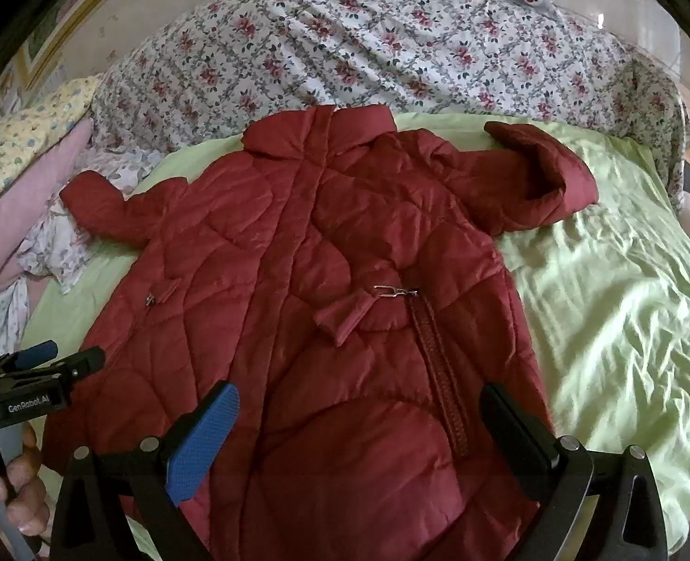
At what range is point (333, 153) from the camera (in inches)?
17.00

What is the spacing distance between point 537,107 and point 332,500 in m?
0.748

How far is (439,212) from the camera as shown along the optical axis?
11.87 inches

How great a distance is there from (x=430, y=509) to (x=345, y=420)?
0.089m

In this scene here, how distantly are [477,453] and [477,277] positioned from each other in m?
0.150

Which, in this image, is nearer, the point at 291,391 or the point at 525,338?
the point at 525,338

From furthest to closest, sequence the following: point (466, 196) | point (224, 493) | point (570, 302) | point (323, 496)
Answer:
point (466, 196)
point (570, 302)
point (224, 493)
point (323, 496)

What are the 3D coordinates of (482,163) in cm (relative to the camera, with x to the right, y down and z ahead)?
(18.8, -16.6, 34.2)

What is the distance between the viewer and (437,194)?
1.050ft

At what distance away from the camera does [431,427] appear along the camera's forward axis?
0.172 meters

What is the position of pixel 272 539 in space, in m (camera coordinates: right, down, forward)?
(-0.055, 0.182, 0.136)

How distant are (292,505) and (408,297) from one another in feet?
0.652

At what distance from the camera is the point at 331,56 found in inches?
16.82

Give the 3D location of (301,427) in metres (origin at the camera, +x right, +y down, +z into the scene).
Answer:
(-0.036, 0.115, 0.202)

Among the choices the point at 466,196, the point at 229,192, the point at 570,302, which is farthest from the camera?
the point at 229,192

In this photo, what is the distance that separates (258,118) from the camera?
545mm

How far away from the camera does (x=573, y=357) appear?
0.638 feet

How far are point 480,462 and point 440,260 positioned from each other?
18.5 centimetres

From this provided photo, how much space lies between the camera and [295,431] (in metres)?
0.201

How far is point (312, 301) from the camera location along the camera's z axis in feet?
0.930

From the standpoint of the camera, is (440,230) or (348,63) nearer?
(440,230)

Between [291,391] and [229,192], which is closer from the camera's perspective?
[291,391]

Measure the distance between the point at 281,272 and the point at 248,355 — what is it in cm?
10.3
